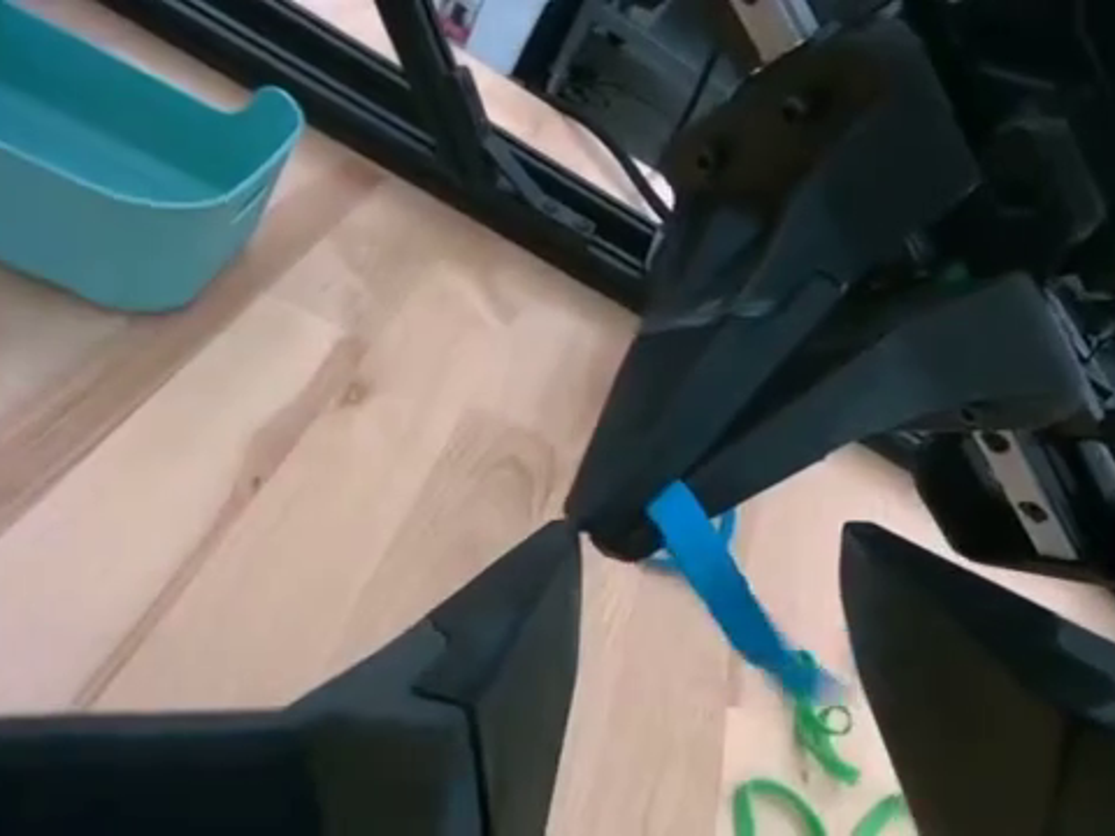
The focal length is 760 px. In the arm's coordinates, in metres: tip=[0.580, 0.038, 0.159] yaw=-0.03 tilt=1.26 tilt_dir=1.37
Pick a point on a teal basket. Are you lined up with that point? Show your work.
Teal basket: at (26, 161)
Where the gripper would land if lowered vertically: (711, 550)
Error right in the picture ≈ -0.165 m
Error up in the picture ≈ 0.139 m
Picture right, in the arm's axes = (cos(yaw), sin(yaw)) = (cos(-0.03), sin(-0.03)) = (1.000, -0.030)
Picture up, in the arm's axes = (-sin(yaw), cos(yaw)) = (0.030, 1.000)
Move = error right × picture right + error up × picture up = -0.165 × (1.000, -0.030) + 0.139 × (0.030, 1.000) = (-0.161, 0.144) m
Target = tip + move = (0.580, 0.038) + (-0.161, 0.144) = (0.419, 0.182) m
Distance to move = √((-0.161)² + 0.144²) = 0.216 m
Lined up (within 0.02 m)? 0.216 ≥ 0.02, so no
